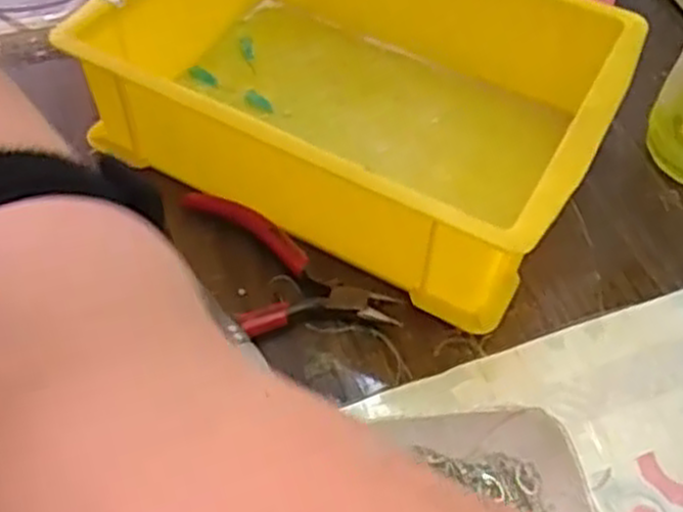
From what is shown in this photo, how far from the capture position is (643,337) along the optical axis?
1.239 ft

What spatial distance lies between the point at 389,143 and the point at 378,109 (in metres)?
0.03

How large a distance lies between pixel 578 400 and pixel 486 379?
0.04 m

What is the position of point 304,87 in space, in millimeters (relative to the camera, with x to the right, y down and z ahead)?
(-22, -99, 474)

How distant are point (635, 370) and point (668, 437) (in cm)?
3.3

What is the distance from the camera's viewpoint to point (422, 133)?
44.3 cm

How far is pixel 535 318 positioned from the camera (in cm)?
38.2

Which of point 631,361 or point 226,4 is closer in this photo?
point 631,361

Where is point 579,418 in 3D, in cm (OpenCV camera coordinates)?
(10.1, 6.9, 35.1)

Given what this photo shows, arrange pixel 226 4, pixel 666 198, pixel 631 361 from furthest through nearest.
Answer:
1. pixel 226 4
2. pixel 666 198
3. pixel 631 361

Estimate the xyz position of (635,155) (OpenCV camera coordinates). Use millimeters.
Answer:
(165, -56, 451)

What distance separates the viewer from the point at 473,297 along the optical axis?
1.213 feet

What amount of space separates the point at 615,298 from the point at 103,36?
0.902 feet

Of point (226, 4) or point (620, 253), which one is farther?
point (226, 4)

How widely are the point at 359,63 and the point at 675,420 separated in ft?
0.86

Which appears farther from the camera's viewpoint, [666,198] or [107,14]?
[666,198]

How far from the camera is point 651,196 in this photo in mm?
430

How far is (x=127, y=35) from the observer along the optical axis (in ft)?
1.32

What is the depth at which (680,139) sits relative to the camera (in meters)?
0.41

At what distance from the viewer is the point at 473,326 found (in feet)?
1.22

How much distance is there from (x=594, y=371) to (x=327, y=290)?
124mm

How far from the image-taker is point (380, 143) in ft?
1.45

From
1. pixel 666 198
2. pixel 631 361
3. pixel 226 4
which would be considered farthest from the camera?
pixel 226 4
